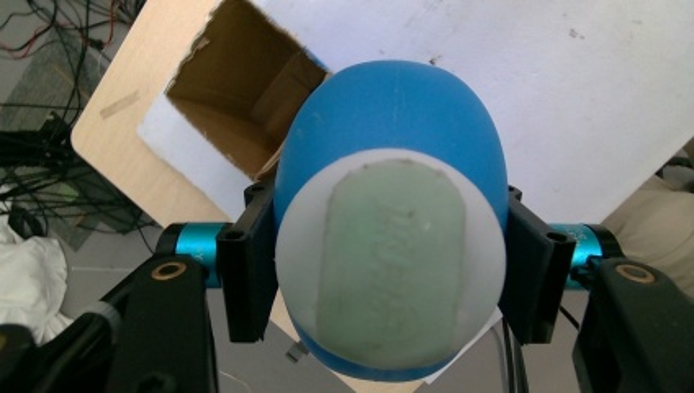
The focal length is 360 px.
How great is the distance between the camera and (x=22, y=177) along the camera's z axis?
4.090 feet

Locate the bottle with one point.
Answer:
(393, 148)

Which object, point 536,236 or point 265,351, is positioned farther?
point 265,351

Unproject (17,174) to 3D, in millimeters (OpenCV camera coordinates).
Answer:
(-1169, -79, 1249)

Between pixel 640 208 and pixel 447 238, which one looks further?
pixel 640 208

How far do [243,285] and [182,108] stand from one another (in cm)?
24.0

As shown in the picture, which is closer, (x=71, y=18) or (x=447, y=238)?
(x=447, y=238)

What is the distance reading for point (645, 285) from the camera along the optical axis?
65mm

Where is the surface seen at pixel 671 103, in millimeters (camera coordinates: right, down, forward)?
(335, -96, 364)

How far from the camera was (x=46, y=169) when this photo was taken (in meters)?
1.180

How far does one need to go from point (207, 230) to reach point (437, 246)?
0.055 m

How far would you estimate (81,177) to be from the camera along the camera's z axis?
1223 mm

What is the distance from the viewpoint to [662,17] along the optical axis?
0.354 meters

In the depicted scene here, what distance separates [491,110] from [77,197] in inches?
55.30

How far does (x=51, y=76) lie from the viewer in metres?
1.210

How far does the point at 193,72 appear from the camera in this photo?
0.286m

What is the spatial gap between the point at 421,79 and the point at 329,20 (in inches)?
14.16

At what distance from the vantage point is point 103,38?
3.802 ft
